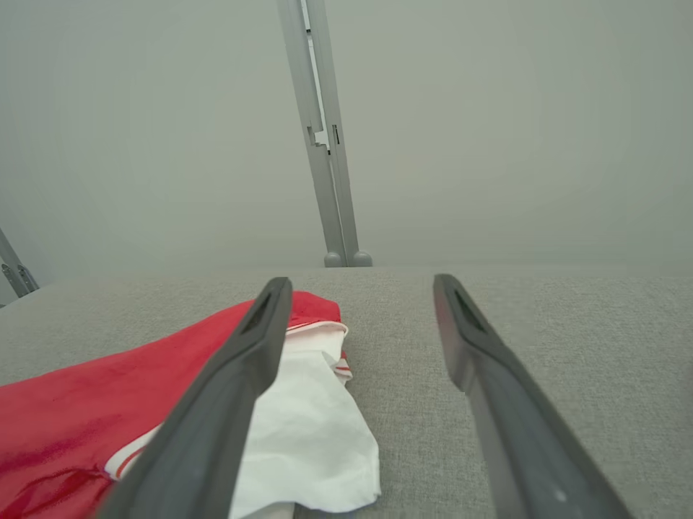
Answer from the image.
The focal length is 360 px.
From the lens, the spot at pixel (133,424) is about 21.7 centimeters away.
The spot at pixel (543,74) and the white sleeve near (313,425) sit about 60.0 centimeters from each other.
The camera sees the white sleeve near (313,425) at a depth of 20.2 centimeters.
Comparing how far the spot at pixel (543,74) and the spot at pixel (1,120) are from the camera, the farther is the spot at pixel (1,120).
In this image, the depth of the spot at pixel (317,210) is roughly 74.2 centimeters.
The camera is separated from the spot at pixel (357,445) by 19.8 centimeters.
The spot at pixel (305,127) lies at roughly 66.6 centimeters from the camera.
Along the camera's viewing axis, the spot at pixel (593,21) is 49.1 centimeters out.
